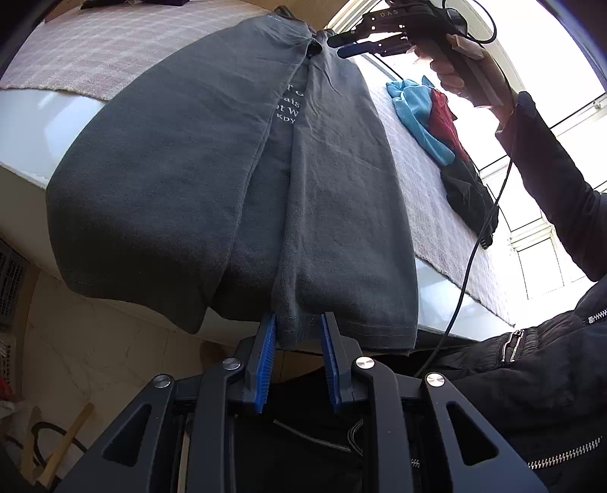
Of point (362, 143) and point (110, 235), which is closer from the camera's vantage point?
point (110, 235)

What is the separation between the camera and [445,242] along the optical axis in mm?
251

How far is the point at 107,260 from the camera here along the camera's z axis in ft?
0.265

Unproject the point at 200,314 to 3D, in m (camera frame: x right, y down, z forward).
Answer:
(-0.051, 0.029, 0.110)

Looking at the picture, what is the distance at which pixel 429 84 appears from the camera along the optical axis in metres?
0.464

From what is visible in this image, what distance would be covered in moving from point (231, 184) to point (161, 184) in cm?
3.6

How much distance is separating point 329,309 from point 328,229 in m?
0.047

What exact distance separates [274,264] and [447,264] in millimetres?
222

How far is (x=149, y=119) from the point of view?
9.4 centimetres

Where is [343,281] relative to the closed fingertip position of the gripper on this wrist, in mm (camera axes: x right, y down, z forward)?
(25, -21, 1)

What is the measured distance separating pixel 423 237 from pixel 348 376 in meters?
0.194

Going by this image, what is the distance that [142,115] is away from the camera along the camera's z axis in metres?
0.092

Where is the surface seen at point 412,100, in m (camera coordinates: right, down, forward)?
(0.220, -0.308, 0.342)

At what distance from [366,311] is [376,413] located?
86mm

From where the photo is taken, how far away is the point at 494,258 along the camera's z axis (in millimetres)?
448

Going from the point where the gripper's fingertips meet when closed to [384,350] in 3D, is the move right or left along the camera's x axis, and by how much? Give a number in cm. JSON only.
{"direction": "right", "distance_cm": 5.5}

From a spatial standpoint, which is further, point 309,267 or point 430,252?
point 430,252

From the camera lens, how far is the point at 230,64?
5.62 inches

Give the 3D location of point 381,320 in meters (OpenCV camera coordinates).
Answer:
(0.052, 0.040, 0.138)

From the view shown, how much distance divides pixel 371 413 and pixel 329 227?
0.106 m

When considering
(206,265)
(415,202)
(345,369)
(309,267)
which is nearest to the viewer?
(345,369)

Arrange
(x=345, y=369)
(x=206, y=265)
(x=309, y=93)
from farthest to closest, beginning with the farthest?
(x=309, y=93)
(x=206, y=265)
(x=345, y=369)

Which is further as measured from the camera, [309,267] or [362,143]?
[362,143]

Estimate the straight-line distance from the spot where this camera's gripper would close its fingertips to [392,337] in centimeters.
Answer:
6.4

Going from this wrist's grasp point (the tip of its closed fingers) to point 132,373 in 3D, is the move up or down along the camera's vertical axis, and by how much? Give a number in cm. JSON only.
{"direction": "down", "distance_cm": 38.4}

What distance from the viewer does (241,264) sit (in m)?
0.105

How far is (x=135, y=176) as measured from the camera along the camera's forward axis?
0.279 ft
